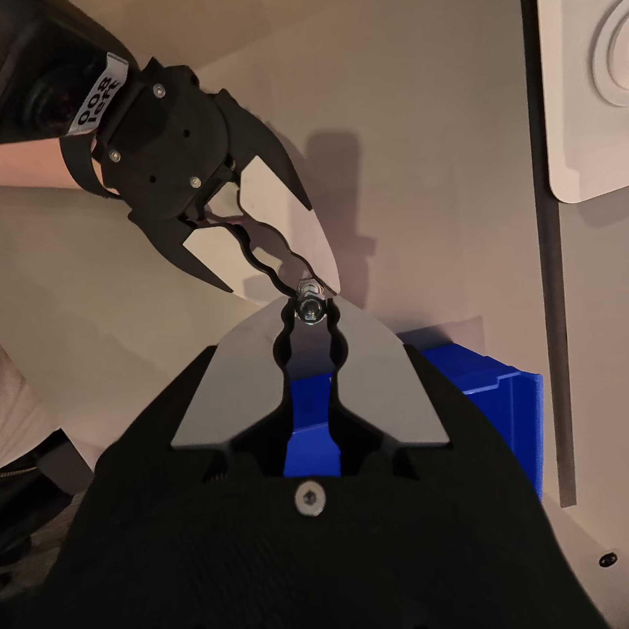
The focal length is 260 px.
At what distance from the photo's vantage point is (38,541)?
124.2 centimetres

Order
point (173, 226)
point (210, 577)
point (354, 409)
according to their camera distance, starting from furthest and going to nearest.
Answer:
1. point (173, 226)
2. point (354, 409)
3. point (210, 577)

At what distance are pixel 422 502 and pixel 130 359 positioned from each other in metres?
0.329

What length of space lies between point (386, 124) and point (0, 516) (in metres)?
0.889

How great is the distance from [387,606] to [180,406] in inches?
2.41

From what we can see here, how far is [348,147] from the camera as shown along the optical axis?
0.249m

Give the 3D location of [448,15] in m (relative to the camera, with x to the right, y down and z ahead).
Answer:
(0.115, -0.255, 0.225)

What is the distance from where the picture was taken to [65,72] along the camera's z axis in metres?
0.082

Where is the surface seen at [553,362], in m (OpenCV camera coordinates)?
(0.294, 0.059, 0.325)

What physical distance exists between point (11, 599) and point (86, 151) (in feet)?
7.305

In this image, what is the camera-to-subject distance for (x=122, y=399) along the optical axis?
30.3cm

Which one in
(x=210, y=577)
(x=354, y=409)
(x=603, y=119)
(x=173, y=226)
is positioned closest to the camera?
(x=210, y=577)

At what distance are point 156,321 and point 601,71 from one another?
1.585 feet

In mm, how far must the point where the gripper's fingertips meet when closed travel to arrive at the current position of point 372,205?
167

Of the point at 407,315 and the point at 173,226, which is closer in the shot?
the point at 173,226

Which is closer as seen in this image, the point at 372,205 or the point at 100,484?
the point at 100,484

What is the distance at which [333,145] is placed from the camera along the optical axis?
0.247 m

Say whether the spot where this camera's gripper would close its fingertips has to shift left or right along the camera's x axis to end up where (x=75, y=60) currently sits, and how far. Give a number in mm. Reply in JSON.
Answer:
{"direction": "left", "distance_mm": 73}

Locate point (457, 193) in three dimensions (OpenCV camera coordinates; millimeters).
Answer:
(143, -122, 265)

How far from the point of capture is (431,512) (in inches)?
1.90

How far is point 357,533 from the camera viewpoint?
0.150 feet

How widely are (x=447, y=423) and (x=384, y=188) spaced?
0.811 feet

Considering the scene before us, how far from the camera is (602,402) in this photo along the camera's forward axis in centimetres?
34.6

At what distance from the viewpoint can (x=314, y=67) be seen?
230 millimetres

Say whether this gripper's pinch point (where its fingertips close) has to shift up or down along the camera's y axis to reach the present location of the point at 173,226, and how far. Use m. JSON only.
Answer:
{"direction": "up", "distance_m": 0.045}

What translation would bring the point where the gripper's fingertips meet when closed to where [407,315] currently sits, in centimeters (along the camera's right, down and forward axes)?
(10.7, 0.8, 15.2)
